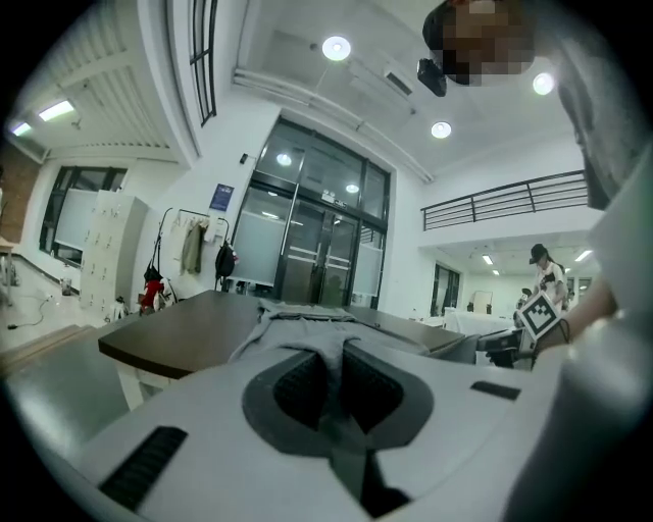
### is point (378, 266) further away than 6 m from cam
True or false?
false

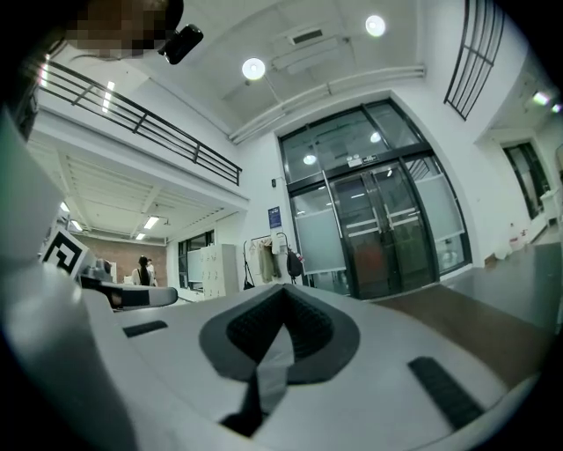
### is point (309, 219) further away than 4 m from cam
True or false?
false

